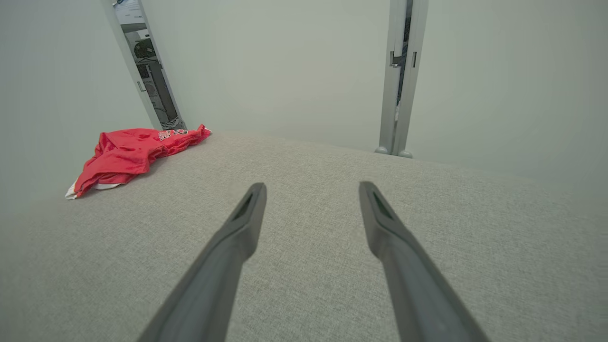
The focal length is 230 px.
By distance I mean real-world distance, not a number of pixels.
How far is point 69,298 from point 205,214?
157 mm
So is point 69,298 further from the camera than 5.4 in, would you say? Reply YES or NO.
YES
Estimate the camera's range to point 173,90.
1075 mm
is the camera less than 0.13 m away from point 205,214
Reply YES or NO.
NO
